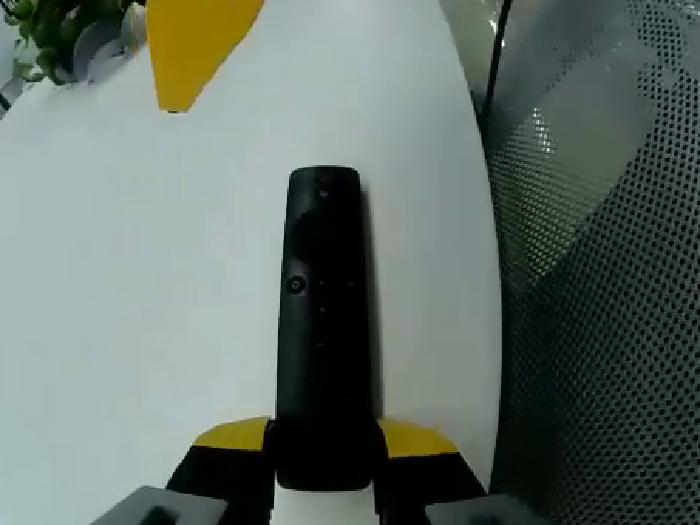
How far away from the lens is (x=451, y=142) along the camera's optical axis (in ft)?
0.608

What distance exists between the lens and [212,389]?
0.136 m

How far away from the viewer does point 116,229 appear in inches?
7.24

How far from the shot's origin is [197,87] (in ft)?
0.217

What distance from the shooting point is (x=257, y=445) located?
0.264ft

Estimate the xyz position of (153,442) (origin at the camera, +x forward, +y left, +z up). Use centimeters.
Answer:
(12.5, 9.7, -9.2)

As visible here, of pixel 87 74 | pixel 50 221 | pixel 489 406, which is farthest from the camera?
pixel 87 74

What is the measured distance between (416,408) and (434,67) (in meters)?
0.242

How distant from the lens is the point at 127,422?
129 millimetres

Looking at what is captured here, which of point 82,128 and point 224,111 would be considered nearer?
point 224,111

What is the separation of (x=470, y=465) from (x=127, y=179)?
0.935 ft

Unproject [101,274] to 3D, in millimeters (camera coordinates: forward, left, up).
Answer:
(170, 164, -8)

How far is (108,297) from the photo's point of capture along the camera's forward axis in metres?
0.162

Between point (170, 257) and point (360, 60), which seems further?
point (360, 60)

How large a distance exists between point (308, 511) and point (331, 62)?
303mm

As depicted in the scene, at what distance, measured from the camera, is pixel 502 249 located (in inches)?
6.13

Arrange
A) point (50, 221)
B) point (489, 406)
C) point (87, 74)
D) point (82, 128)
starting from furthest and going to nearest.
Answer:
point (87, 74) → point (82, 128) → point (50, 221) → point (489, 406)

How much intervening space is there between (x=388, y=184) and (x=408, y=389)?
0.350 ft

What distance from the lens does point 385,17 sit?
27.3 centimetres

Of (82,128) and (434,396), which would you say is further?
(82,128)

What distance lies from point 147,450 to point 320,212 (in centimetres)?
14.9

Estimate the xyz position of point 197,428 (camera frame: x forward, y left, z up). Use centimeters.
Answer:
(12.8, 7.1, -7.9)

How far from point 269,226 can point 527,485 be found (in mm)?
184
